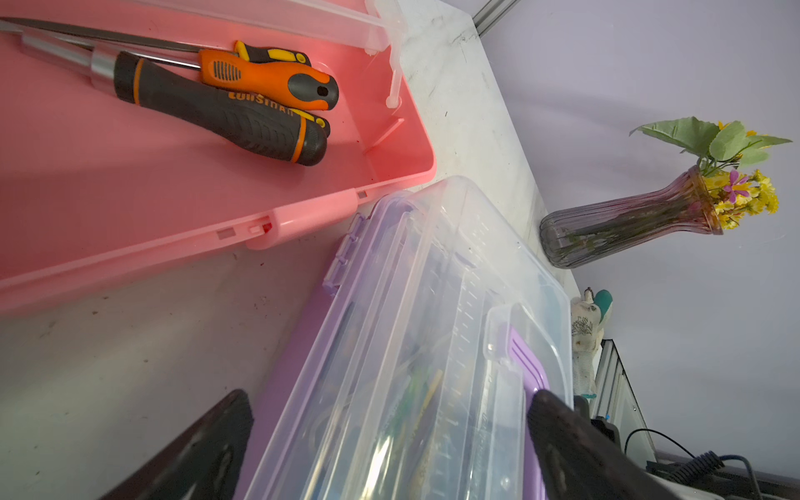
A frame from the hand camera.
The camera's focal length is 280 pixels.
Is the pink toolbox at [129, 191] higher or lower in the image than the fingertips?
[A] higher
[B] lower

A

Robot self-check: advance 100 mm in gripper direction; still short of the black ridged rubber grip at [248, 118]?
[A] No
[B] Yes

B

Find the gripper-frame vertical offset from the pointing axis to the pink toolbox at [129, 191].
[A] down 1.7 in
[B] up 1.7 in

B

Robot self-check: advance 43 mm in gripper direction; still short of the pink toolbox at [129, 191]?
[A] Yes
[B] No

A

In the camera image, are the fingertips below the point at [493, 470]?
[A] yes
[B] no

B

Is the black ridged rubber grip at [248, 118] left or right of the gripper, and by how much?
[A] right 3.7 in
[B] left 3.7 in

B

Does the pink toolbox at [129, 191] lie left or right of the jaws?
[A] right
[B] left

B

